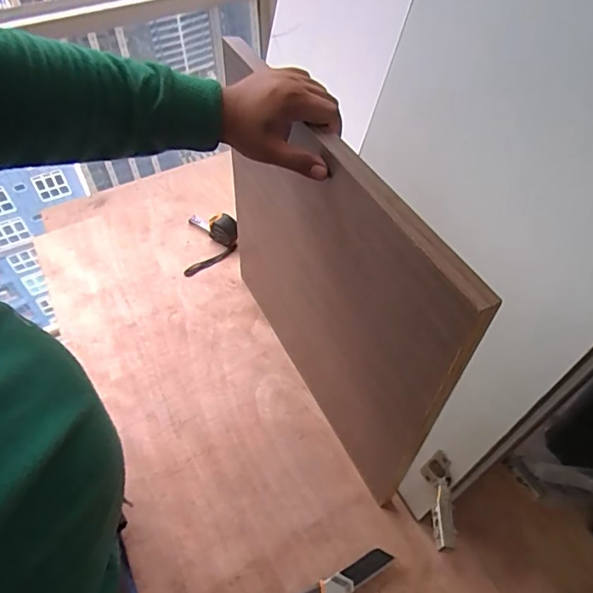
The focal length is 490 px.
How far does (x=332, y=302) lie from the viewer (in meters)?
0.59

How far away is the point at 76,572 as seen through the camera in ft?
1.08

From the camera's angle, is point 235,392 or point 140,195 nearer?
point 235,392

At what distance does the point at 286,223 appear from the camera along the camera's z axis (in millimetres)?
625

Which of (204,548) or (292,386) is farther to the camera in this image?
(292,386)

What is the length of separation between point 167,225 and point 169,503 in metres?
0.55

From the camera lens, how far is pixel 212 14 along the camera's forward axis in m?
1.14

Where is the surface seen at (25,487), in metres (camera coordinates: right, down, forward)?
(-0.147, 0.104, 0.269)

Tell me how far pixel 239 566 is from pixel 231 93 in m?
0.56

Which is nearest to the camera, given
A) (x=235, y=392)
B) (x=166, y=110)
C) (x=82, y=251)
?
(x=166, y=110)

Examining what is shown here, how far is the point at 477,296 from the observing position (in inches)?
13.62

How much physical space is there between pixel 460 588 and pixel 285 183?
1.760 ft

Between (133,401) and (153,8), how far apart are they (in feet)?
2.99

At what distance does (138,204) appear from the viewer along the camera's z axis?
3.519 feet

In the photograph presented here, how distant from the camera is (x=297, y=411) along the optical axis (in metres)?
0.77

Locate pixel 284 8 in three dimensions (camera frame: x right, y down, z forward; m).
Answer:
(-0.024, -0.555, 0.953)

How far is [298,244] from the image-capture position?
2.027 ft

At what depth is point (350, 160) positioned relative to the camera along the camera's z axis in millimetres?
447

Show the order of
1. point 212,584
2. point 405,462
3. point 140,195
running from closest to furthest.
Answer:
point 405,462 < point 212,584 < point 140,195

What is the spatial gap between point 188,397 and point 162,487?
13.8cm

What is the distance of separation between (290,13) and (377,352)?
741 millimetres

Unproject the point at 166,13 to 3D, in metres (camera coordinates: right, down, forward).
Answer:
(-0.300, -0.656, 1.144)
